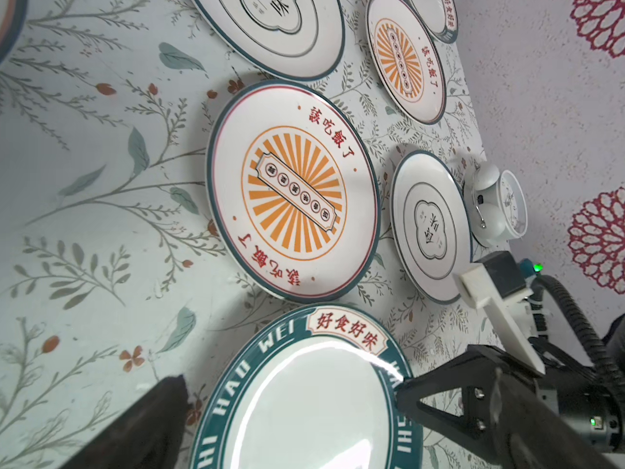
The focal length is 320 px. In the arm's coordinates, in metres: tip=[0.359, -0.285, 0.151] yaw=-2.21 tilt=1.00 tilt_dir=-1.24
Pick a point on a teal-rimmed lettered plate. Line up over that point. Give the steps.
Teal-rimmed lettered plate: at (305, 432)
Spot straight below the gripper: (173, 356)
Offset right in the image ≈ 0.100 m
Offset up in the image ≈ -0.057 m
Image right, in the arm's axes = (cos(yaw), sin(yaw)) = (cos(-2.21), sin(-2.21)) = (-0.597, -0.803)
Image up, in the arm's axes = (-sin(yaw), cos(yaw)) = (0.803, -0.597)
Move = offset right × image right + offset up × image up = 0.100 × (-0.597, -0.803) + (-0.057) × (0.803, -0.597) = (-0.105, -0.046) m
New position = tip + move = (0.359, -0.285) + (-0.105, -0.046) = (0.254, -0.331) m
Length of the move = √((-0.105)² + (-0.046)²) = 0.115 m
Lined up to begin with (within 0.02 m)? 0.115 ≥ 0.02, so no
